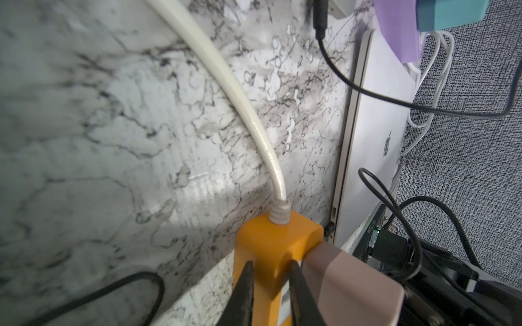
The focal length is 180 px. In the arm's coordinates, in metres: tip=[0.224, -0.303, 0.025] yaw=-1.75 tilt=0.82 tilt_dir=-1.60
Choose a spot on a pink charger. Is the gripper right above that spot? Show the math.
Pink charger: at (347, 279)
Spot straight below the gripper: (247, 252)
Gap right in the picture ≈ 0.021 m
Gap up in the picture ≈ 0.003 m
Picture right, in the arm's axes = (cos(yaw), sin(yaw)) = (cos(-1.75), sin(-1.75)) = (-0.178, -0.984)
Picture up, in the arm's axes = (-sin(yaw), cos(yaw)) = (0.984, -0.178)
Move = gap right × picture right + gap up × picture up = 0.021 × (-0.178, -0.984) + 0.003 × (0.984, -0.178) = (-0.001, -0.021) m
Goal = tip + move = (0.224, -0.303) + (-0.001, -0.021) = (0.223, -0.324) m
Length of the move = √((-0.001)² + (-0.021)²) = 0.021 m
Lined up (within 0.02 m)? 0.021 ≥ 0.02, so no
